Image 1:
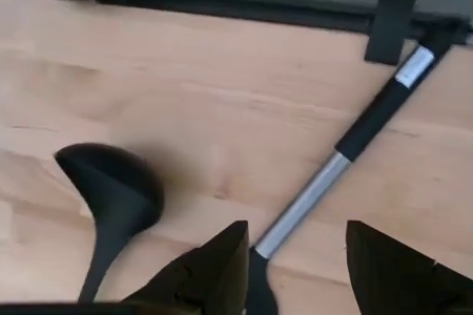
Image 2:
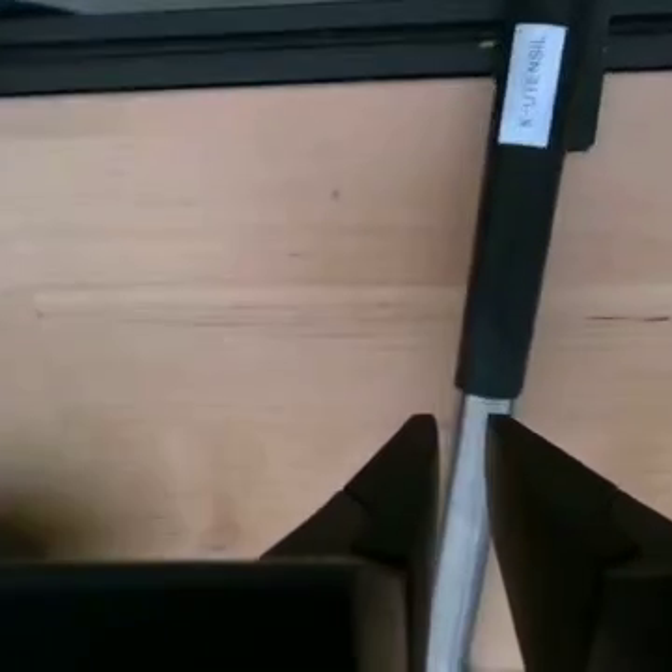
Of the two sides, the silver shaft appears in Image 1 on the right.
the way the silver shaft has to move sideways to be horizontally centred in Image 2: left.
